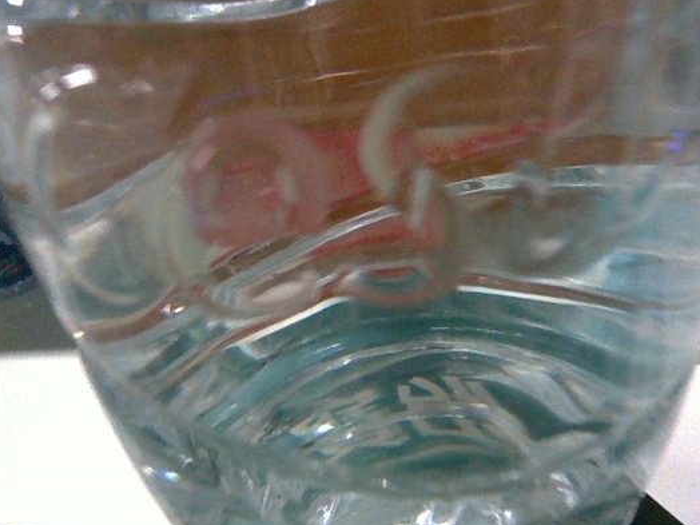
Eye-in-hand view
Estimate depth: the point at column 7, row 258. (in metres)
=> I'd say 0.472 metres.
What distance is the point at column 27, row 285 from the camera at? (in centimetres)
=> 48.8 centimetres or so.
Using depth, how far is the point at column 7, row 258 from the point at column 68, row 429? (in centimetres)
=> About 21.5 centimetres.
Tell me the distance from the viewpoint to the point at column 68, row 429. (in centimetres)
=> It's 33.6 centimetres away.
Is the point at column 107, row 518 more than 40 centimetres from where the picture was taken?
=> no
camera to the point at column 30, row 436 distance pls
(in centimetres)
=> 33.9 centimetres, roughly.
